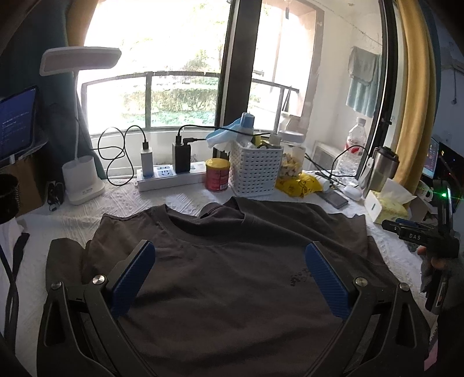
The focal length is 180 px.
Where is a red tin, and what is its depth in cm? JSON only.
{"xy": [217, 174], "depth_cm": 38.4}
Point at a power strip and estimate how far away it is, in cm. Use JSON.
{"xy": [171, 177], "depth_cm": 39.1}
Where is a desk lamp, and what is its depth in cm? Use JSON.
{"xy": [81, 179], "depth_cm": 30.5}
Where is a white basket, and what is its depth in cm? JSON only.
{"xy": [255, 168], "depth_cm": 36.5}
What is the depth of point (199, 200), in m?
0.37
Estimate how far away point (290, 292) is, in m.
0.20
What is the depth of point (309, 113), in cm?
189.3
